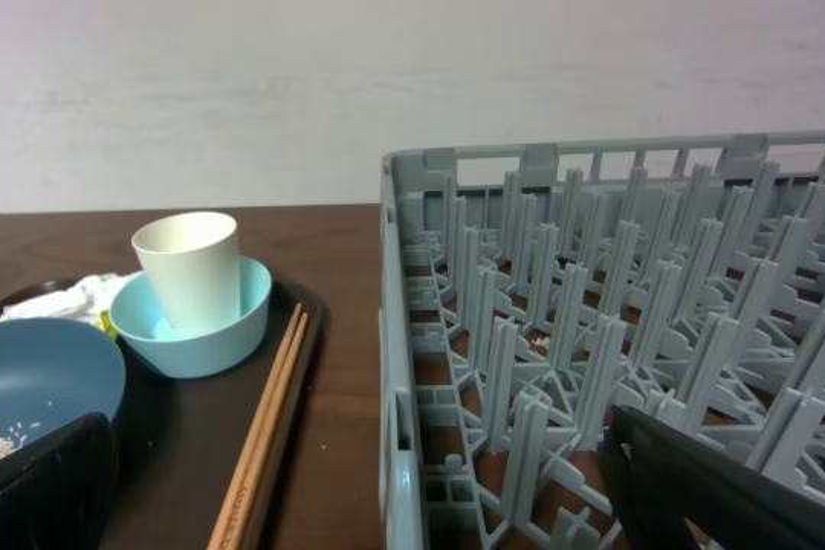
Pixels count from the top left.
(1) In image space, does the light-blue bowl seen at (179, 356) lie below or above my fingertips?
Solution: above
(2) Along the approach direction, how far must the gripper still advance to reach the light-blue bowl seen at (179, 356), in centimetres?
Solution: 20.9 cm
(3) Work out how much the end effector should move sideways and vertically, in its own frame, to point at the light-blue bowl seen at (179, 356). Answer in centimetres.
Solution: left: 11.7 cm / down: 12.0 cm
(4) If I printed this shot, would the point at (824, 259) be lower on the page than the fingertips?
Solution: no
